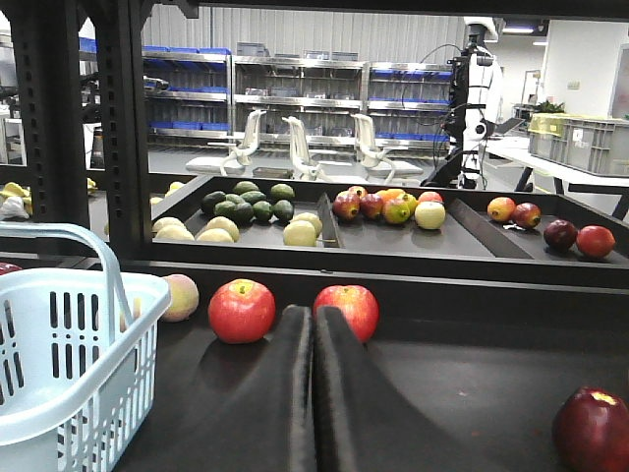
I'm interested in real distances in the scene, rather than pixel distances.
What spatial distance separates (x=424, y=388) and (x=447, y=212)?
3.255 ft

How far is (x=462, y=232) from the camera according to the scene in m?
1.349

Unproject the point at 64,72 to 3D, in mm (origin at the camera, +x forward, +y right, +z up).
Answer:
(821, -413, 251)

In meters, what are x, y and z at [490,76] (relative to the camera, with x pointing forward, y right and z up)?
(2.173, 0.794, 0.649)

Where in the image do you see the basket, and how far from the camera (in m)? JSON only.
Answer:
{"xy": [69, 281], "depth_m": 0.565}

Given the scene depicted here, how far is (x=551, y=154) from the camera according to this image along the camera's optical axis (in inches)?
93.21

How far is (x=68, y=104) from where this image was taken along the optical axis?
83.6cm

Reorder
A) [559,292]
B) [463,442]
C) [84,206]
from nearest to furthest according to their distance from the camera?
[463,442] → [559,292] → [84,206]

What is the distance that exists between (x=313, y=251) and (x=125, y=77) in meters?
0.436

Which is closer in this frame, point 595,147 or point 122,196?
point 122,196

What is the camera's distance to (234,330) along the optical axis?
684 millimetres

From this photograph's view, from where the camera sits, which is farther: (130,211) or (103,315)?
(130,211)

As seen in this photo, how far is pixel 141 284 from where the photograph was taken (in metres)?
0.550

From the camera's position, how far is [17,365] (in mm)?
558

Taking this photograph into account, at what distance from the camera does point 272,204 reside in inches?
60.86

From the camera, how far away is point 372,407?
7.5cm

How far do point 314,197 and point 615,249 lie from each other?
85.5cm

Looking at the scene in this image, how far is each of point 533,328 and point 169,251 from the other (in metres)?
0.656
